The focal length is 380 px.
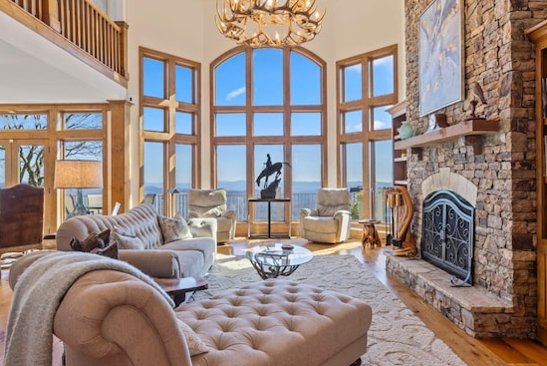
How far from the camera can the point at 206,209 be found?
7120 millimetres

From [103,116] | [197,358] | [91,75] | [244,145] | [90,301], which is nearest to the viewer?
[90,301]

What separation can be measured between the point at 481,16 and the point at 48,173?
705 centimetres

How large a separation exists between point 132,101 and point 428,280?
5653 mm

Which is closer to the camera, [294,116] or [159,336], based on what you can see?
[159,336]

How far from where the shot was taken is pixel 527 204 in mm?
2928

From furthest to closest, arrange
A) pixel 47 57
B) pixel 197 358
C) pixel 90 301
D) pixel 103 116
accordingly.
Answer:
pixel 103 116
pixel 47 57
pixel 197 358
pixel 90 301

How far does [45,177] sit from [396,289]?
6.28 m

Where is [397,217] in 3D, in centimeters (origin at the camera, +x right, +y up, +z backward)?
(177, -50, -546)

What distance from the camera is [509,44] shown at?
295 cm

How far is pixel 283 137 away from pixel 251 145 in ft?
2.36

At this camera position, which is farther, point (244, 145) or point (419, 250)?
point (244, 145)

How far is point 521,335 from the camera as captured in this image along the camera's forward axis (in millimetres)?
2972

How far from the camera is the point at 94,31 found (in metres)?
5.28

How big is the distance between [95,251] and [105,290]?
1.48 m

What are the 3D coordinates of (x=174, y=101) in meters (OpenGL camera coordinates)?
(-2.02, 1.67, -7.65)

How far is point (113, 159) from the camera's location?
643 cm

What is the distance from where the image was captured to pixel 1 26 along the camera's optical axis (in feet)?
10.9

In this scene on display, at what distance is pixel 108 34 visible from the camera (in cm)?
591

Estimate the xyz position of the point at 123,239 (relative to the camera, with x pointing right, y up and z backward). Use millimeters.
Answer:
(-1400, -527, -3496)

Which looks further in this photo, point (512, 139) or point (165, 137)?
point (165, 137)

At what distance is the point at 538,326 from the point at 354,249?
357 cm

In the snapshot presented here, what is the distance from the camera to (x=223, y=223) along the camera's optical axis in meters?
6.76
